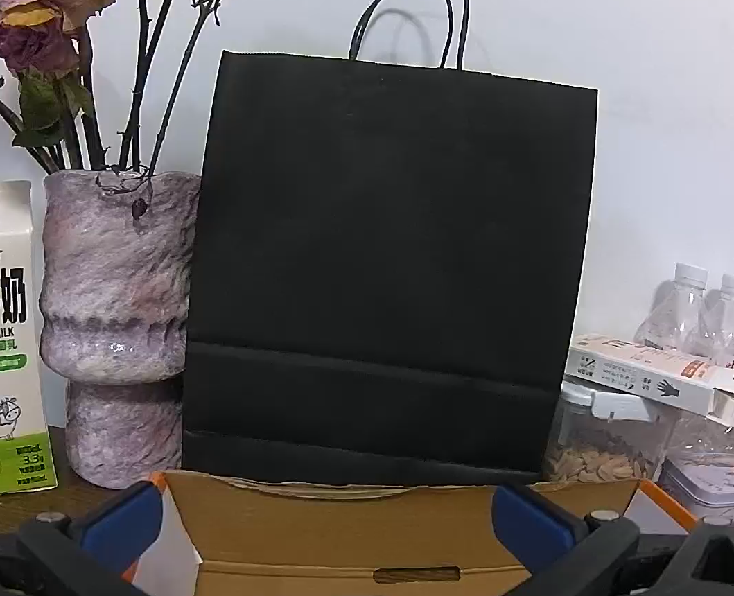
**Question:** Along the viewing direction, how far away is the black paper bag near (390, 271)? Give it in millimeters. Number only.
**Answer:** 326

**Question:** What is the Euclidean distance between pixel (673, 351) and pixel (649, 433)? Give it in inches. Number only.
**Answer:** 3.6

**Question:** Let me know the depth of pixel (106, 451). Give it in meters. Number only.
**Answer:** 0.341

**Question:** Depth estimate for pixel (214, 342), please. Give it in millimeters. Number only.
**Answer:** 331

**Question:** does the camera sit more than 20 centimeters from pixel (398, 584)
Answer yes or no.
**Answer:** Yes

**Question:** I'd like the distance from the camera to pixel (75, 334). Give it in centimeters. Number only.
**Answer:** 31.3

